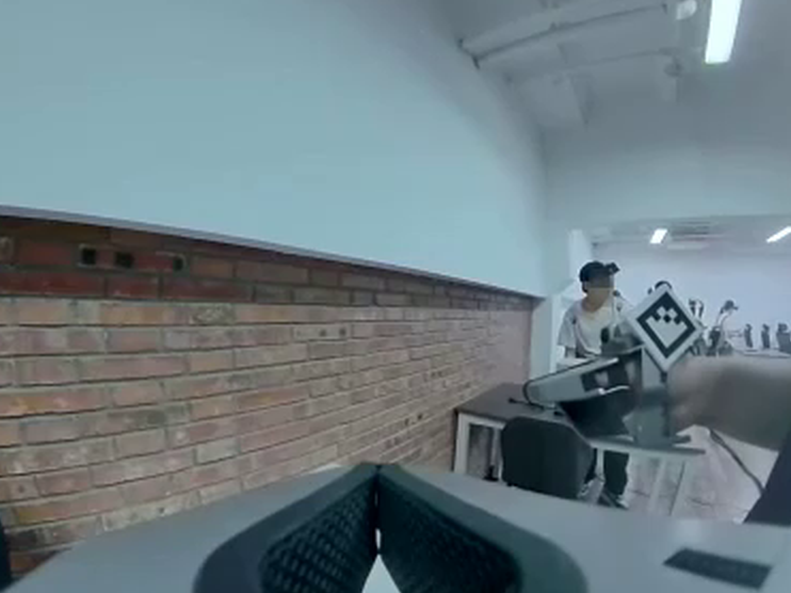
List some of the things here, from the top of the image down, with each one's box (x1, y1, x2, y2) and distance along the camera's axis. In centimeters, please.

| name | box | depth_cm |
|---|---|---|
| grey desk | [452, 382, 567, 474] | 171.2 |
| black office chair | [501, 418, 593, 499] | 129.1 |

